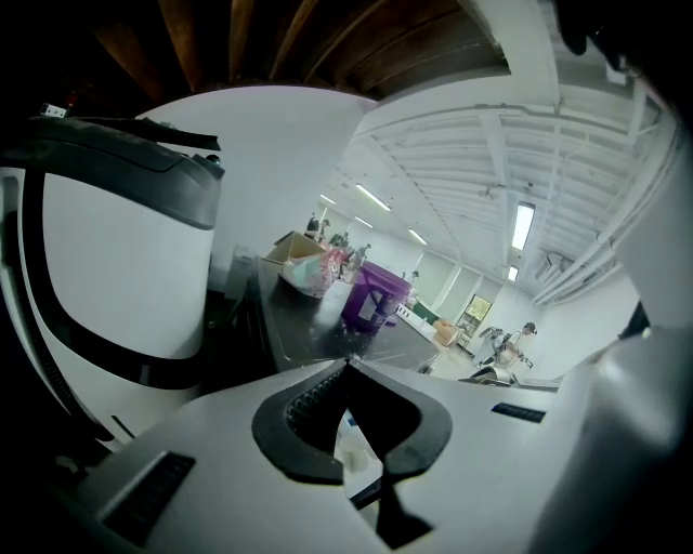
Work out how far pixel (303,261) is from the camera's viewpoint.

~45.2 cm

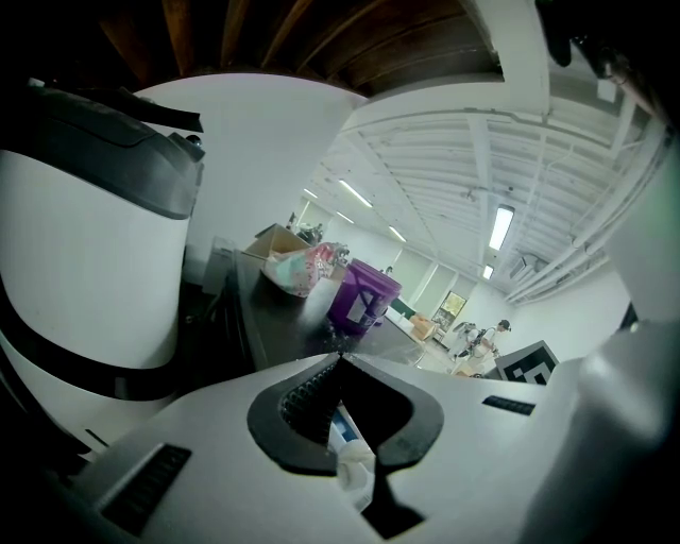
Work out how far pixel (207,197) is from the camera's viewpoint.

~93.0 cm

